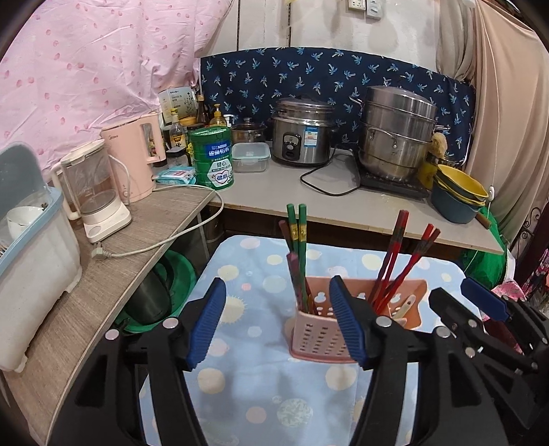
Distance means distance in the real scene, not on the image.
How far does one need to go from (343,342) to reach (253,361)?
151 millimetres

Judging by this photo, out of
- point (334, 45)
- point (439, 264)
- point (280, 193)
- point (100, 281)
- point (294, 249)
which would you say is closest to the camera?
point (294, 249)

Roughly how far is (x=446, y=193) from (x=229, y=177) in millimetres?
735

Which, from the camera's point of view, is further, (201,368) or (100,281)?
(100,281)

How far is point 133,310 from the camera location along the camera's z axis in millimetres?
486

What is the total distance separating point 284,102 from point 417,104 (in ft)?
1.552

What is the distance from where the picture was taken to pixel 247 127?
933 mm

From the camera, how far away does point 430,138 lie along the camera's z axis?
1.853 ft

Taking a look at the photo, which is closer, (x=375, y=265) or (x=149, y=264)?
(x=149, y=264)

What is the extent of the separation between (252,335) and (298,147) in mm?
648

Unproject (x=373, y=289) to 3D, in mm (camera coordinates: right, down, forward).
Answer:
(133, 90, 258)

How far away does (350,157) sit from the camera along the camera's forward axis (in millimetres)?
994

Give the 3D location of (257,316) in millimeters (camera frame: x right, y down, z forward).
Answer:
(-32, 171, 369)

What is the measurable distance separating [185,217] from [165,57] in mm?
776

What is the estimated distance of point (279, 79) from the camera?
870mm

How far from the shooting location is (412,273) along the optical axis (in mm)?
436

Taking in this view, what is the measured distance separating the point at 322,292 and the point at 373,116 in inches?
24.27

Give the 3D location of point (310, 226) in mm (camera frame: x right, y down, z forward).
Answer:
(105, 9, 615)

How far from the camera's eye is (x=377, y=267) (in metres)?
0.461

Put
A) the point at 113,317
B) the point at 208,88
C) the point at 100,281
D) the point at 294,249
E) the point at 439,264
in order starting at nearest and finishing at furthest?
the point at 294,249 < the point at 113,317 < the point at 100,281 < the point at 439,264 < the point at 208,88

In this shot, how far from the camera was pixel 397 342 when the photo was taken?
6.0 centimetres

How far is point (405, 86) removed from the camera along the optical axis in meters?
0.717
